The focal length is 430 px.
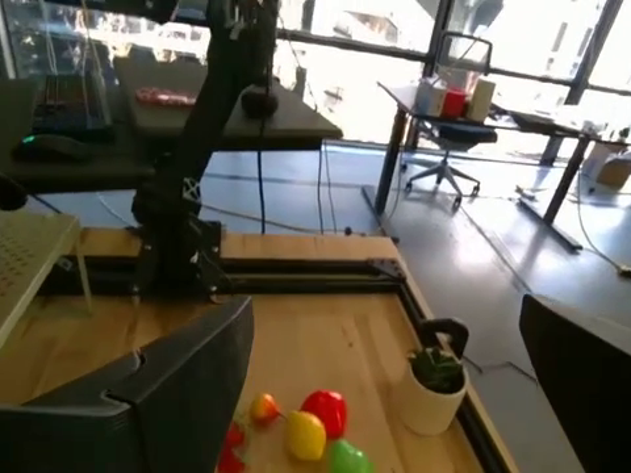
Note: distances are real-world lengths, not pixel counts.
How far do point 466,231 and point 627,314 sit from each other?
107.3 centimetres

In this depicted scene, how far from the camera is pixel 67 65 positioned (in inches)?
128.12

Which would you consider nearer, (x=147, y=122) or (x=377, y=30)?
(x=147, y=122)

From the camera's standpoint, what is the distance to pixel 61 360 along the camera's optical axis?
54.4 cm

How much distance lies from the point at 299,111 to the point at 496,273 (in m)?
1.837

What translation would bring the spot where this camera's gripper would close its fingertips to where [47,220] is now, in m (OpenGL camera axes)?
(-0.333, 0.038, -0.419)

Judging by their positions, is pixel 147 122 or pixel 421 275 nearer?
pixel 147 122

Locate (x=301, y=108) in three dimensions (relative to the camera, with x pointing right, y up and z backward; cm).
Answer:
(-3.4, 34.3, -114.7)

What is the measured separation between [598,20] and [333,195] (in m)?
3.146

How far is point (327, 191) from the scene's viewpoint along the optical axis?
309.3cm

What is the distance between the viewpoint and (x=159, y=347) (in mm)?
77

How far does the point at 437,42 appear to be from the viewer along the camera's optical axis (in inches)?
141.54

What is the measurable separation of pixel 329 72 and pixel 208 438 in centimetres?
387.1

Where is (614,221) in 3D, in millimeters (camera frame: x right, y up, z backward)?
(2549, 129, -3386)

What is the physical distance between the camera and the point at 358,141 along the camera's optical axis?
3982mm

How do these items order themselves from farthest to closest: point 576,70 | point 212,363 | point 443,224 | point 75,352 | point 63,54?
point 576,70 → point 63,54 → point 443,224 → point 75,352 → point 212,363

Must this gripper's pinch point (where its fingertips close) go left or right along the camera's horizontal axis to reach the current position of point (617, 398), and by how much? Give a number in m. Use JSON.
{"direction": "right", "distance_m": 0.032}

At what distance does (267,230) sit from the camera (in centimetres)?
251.5

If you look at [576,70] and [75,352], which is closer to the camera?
[75,352]

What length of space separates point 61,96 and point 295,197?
1.926m

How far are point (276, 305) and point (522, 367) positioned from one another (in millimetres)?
1585

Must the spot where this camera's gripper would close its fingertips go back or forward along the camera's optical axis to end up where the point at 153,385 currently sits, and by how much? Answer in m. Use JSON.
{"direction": "back", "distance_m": 0.044}

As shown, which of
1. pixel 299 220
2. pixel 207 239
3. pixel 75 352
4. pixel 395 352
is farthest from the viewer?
pixel 299 220

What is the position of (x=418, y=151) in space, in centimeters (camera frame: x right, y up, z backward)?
(97.7, 79.7, -393.3)

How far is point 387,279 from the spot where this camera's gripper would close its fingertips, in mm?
653

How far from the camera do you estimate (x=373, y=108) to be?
385.1 cm

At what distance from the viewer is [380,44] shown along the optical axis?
354.7 cm
